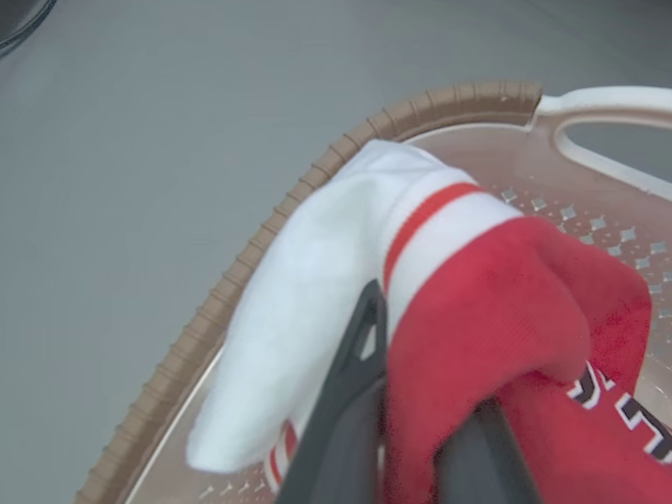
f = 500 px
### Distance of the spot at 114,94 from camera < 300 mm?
No.

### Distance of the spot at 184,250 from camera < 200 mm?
No.

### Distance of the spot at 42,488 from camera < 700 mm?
Yes.

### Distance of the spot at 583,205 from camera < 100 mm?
No.

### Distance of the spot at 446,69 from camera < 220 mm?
No.

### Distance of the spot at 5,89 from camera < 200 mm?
No.

